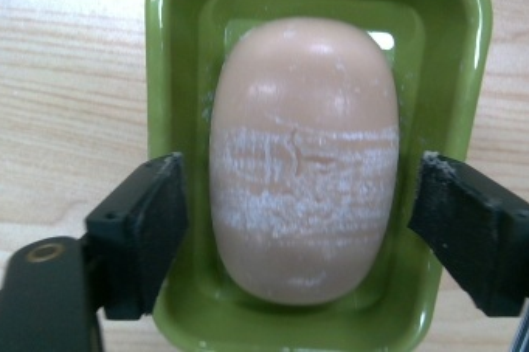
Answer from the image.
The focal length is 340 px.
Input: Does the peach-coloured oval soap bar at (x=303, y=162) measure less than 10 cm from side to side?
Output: yes
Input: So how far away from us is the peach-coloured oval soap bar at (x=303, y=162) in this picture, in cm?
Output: 8.0 cm
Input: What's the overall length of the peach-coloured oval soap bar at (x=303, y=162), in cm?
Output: 7.4 cm
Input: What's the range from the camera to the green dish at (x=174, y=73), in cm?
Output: 9.6 cm
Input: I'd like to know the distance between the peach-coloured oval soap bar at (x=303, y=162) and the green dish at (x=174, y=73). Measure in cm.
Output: 4.7 cm
